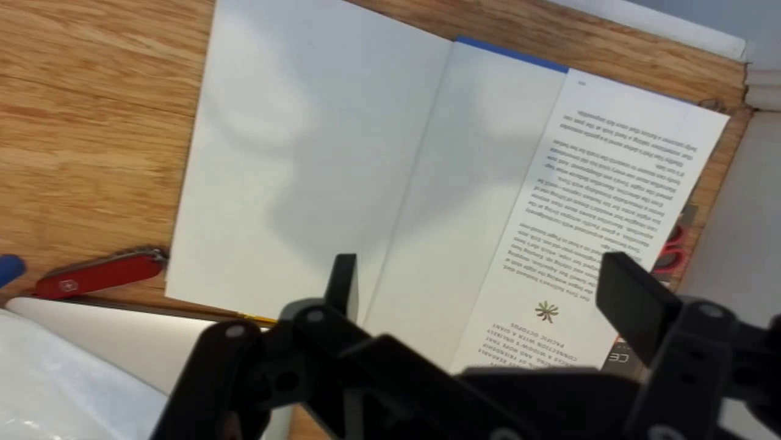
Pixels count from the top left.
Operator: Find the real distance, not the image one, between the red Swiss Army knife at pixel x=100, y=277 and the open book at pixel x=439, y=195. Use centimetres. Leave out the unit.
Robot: 26
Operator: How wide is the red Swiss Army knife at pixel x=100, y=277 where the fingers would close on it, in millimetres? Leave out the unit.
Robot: 24
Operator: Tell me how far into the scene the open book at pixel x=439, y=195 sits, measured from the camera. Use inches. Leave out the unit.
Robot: 13
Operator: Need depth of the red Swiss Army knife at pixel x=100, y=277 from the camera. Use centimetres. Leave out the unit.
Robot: 33
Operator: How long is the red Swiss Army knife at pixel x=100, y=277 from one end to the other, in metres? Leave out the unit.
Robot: 0.11
